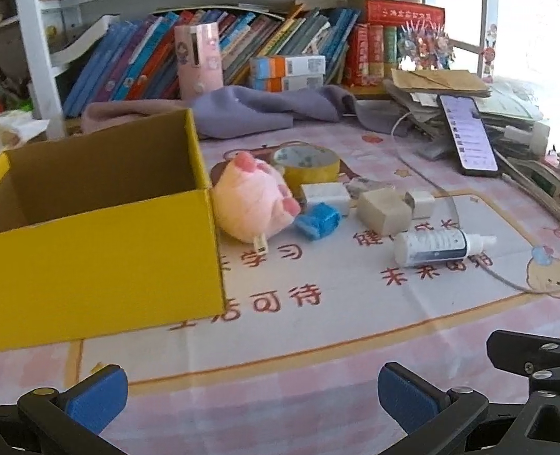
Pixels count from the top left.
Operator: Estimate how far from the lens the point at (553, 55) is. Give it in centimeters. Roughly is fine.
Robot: The point at (553, 55) is at a depth of 104 cm.
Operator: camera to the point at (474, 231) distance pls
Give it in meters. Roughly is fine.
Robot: The range from the camera to the point at (474, 231) is 0.41 m.
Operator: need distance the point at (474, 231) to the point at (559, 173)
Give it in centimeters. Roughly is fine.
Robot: The 3D distance between the point at (474, 231) and the point at (559, 173) comes to 22 cm.
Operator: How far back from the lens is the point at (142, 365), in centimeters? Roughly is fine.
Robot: The depth of the point at (142, 365) is 26 cm.
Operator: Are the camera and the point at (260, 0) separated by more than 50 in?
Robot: No
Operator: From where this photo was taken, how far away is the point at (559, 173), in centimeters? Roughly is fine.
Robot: Relative to the camera, the point at (559, 173) sits at a depth of 46 cm.
